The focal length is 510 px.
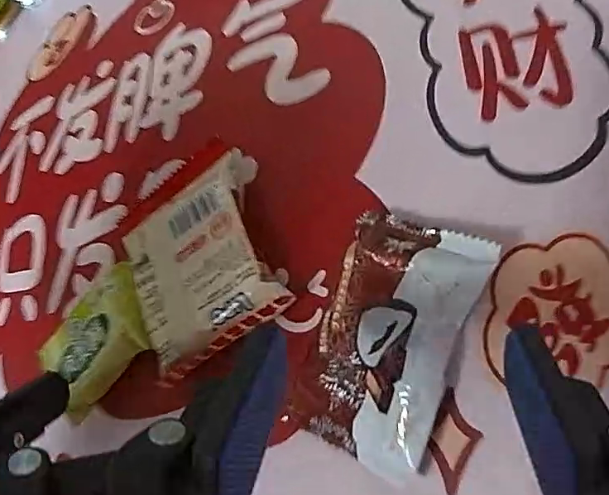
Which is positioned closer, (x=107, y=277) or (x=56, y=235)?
(x=107, y=277)

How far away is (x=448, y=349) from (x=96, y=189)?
0.688 feet

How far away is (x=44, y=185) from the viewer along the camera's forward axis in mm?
299

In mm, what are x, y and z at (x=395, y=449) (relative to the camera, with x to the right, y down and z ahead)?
(26, 64, 148)

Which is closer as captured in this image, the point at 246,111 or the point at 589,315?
the point at 589,315

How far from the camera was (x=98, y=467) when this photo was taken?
8.2 cm

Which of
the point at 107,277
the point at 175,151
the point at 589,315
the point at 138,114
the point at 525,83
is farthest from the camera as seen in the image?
the point at 138,114

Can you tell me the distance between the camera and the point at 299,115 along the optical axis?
0.704 feet

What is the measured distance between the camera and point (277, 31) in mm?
239

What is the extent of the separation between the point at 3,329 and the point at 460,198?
28.0 cm

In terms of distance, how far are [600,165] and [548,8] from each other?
0.247ft

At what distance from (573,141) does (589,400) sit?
4.20 inches

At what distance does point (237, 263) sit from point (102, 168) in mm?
135

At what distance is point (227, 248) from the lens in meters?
0.189

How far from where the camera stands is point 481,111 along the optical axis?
0.576 feet

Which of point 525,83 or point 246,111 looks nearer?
point 525,83

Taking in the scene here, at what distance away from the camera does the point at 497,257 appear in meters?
0.158

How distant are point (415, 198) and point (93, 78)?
0.810ft

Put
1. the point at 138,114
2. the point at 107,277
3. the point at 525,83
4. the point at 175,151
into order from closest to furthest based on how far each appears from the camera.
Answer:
1. the point at 525,83
2. the point at 107,277
3. the point at 175,151
4. the point at 138,114

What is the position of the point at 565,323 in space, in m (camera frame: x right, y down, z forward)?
(0.080, 0.025, 0.142)

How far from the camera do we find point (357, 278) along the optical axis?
161 mm

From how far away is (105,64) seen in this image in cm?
30.9

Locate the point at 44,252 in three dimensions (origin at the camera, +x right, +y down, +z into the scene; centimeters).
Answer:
(-15.7, 0.6, 27.6)
